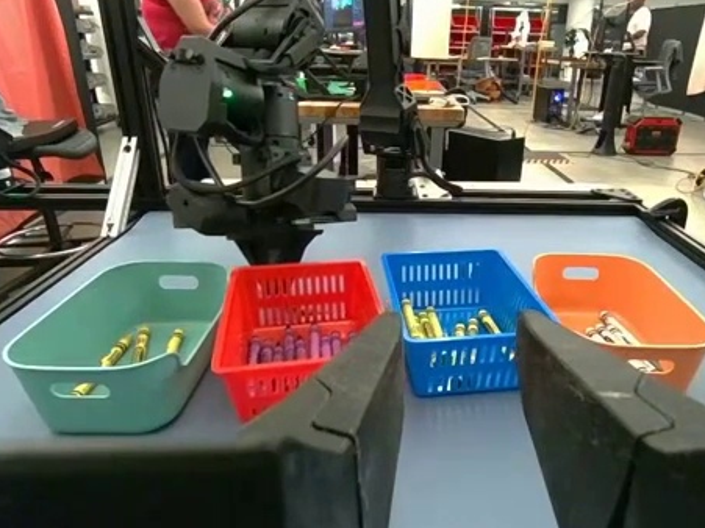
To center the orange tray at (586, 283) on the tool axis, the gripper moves 6 in to the right and 5 in down.
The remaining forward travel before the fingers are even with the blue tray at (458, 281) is 14 in.
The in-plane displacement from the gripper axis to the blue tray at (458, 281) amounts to 1 in to the right and 5 in down.
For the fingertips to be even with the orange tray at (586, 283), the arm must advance 13 in.
